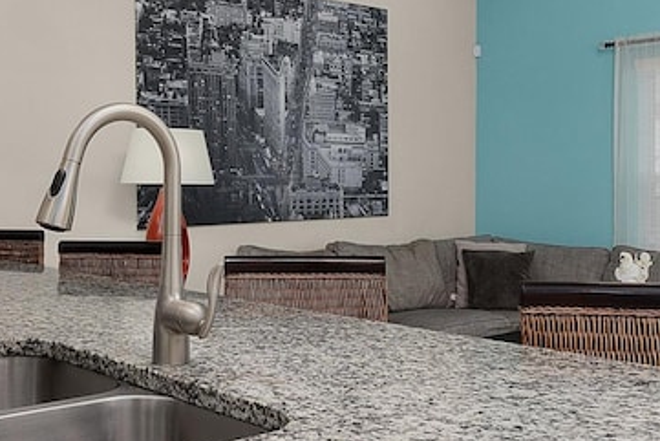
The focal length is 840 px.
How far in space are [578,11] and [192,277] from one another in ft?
9.69

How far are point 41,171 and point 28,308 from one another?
7.26 ft

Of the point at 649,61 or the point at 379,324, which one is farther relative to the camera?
the point at 649,61

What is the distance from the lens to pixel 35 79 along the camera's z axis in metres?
3.67

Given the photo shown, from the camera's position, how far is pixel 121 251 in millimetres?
2424

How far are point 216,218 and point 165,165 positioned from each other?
10.5ft

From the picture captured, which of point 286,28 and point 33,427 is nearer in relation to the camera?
point 33,427

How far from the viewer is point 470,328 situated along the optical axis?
4575 millimetres

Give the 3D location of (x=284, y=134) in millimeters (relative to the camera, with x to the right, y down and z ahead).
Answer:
(-258, -480, 4701)

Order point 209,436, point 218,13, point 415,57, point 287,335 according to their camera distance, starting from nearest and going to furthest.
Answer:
point 209,436 < point 287,335 < point 218,13 < point 415,57

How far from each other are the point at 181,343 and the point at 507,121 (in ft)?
16.1

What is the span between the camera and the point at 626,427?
92cm

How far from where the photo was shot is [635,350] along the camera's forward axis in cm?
152

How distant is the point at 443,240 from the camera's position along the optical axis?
217 inches

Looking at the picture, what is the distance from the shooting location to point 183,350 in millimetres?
1139

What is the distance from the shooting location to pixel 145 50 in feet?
13.3

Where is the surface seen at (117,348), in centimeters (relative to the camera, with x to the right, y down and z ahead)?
(-32, 19, 125)

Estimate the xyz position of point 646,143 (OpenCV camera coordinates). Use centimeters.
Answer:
(183, -45, 510)

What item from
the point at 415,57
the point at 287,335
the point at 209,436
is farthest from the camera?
the point at 415,57

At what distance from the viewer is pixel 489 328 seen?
15.3 feet

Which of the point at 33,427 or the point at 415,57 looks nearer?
the point at 33,427

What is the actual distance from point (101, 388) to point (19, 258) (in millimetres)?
1699

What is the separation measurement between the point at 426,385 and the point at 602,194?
4.54 metres
